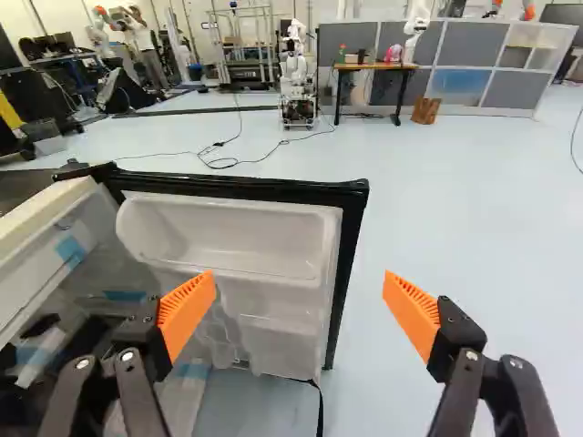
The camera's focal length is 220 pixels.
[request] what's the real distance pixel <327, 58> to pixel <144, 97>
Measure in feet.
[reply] 12.4
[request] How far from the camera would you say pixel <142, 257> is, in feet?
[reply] 1.4
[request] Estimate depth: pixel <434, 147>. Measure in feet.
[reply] 8.2
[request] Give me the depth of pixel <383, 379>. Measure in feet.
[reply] 2.7
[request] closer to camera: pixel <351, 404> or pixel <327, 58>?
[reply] pixel <351, 404>
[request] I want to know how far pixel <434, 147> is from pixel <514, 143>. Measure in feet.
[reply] 3.4
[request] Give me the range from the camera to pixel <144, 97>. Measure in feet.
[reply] 14.3
